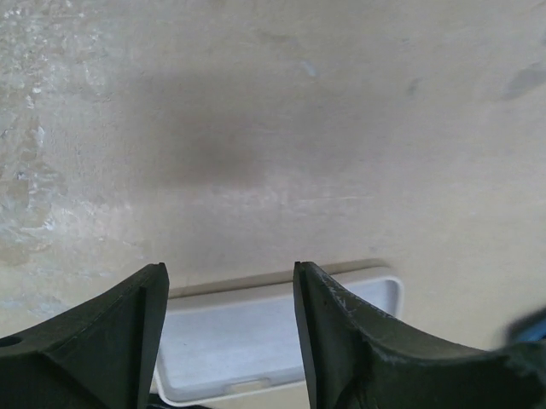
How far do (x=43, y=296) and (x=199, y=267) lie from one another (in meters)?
0.081

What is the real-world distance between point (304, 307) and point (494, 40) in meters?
0.153

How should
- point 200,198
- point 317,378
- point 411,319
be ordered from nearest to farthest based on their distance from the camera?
point 317,378 → point 200,198 → point 411,319

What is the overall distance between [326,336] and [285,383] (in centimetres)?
17.4

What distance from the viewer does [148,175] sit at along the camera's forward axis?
0.167 metres

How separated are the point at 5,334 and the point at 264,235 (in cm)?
14.9

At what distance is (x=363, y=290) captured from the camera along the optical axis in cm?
22.5

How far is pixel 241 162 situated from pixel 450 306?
7.03 inches

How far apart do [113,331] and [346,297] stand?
2.43 inches

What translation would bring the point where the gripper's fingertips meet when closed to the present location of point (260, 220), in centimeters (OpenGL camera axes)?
(1.0, 1.8, -4.4)

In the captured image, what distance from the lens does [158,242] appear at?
0.182 m

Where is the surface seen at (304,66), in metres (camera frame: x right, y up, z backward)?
(0.014, 0.060, -0.162)

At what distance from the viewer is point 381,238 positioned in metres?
0.213

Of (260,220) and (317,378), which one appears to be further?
(260,220)

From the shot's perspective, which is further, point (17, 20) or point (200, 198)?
point (200, 198)

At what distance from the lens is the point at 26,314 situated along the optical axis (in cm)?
18.3

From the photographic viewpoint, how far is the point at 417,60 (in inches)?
6.82

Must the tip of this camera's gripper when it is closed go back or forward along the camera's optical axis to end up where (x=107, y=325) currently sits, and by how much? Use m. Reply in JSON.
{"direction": "back", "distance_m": 0.064}

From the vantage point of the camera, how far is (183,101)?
0.157 metres

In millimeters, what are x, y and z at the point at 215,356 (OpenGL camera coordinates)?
(-36, -95, -225)

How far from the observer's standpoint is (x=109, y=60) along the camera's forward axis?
144 mm

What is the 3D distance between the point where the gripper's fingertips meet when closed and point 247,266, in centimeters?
5.4

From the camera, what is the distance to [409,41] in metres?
0.168

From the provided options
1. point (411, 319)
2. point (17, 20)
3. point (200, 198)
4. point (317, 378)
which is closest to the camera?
point (317, 378)

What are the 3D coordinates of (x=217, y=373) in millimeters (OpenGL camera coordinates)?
(-36, -109, -232)

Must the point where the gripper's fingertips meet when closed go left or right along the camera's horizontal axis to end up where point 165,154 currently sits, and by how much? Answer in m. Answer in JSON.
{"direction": "left", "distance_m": 0.032}

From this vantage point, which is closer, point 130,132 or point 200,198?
point 130,132
